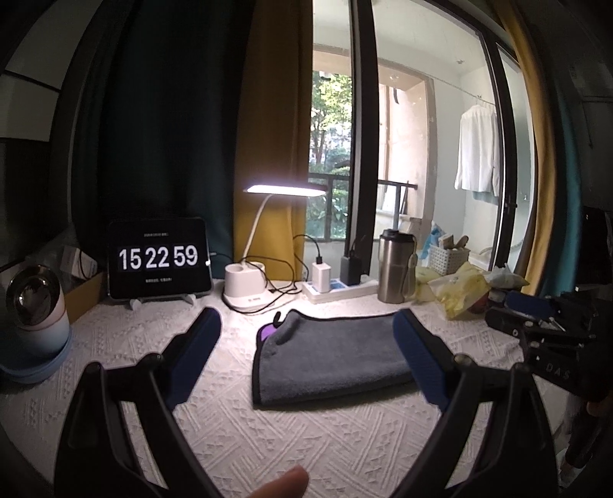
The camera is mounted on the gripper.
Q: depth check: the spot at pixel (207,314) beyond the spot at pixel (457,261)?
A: no
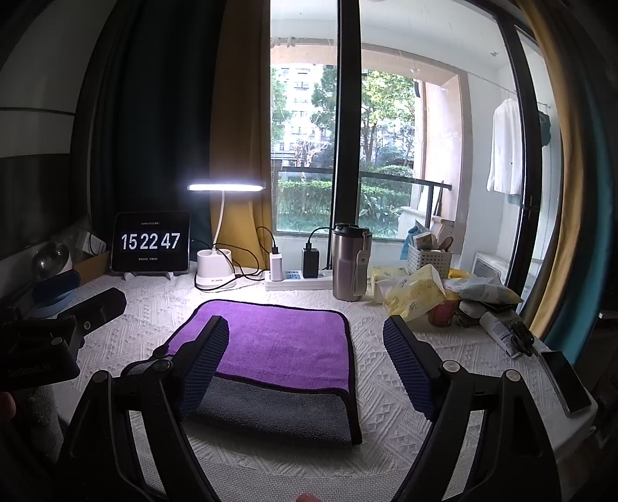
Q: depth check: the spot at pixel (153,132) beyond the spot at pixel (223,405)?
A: yes
